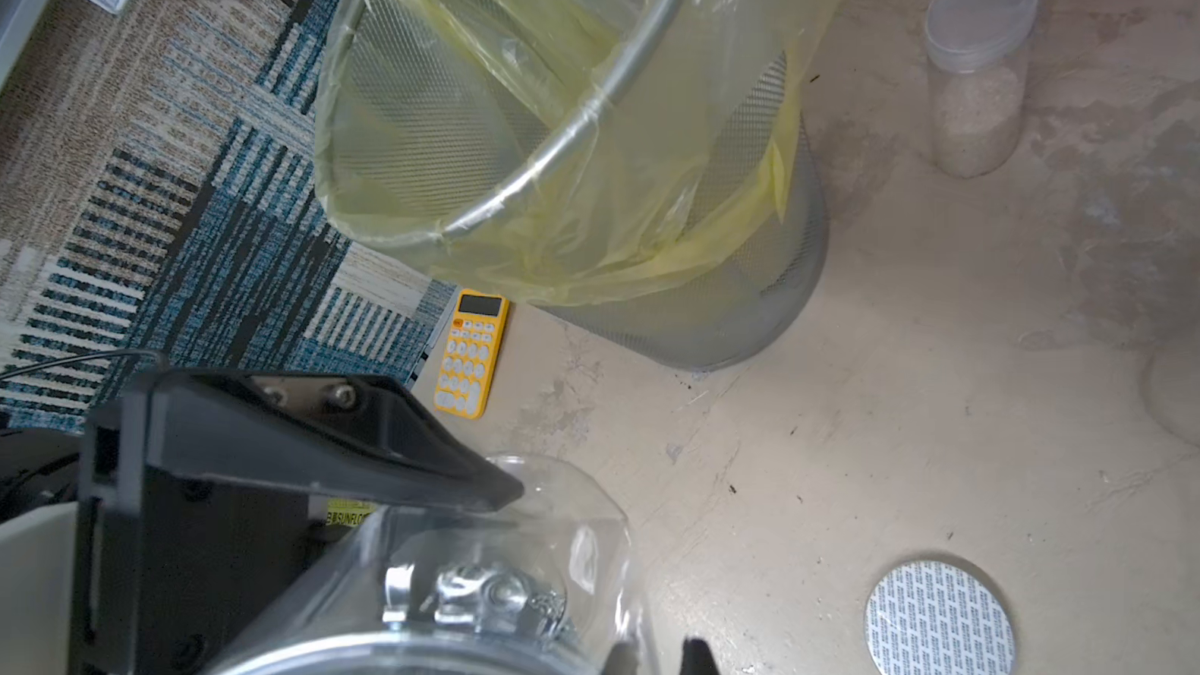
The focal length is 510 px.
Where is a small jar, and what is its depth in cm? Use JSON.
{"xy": [983, 6], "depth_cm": 28.9}
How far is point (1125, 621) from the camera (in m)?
0.288
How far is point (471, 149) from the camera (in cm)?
36.4
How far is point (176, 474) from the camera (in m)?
0.125
